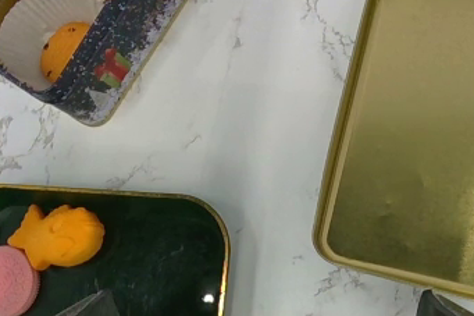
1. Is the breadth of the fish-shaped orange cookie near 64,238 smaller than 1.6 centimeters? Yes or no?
No.
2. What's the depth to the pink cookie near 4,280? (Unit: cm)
33.1 centimeters.
